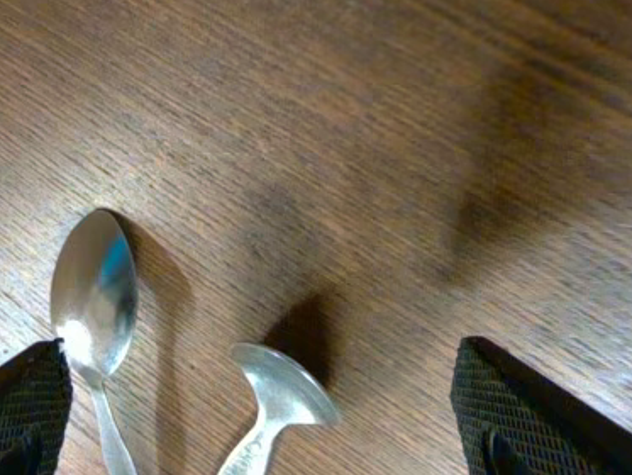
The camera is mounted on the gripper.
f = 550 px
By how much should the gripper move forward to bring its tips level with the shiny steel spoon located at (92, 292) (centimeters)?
roughly 3.9 centimeters

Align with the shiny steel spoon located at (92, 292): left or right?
left

